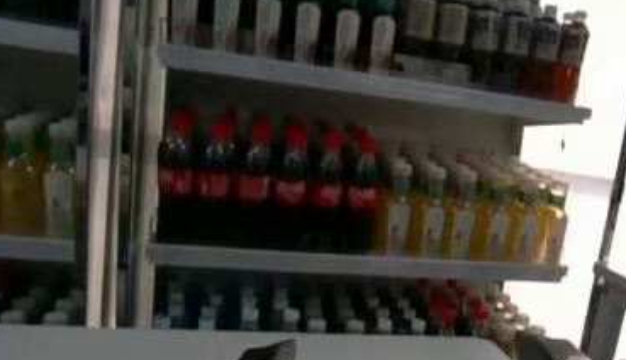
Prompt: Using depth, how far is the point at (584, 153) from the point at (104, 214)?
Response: 1.398 m

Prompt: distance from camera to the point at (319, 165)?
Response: 1.108 m

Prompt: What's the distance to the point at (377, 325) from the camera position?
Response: 1.151 m

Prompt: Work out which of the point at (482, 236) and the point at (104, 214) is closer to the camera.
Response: The point at (104, 214)

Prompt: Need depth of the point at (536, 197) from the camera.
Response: 1.161 m

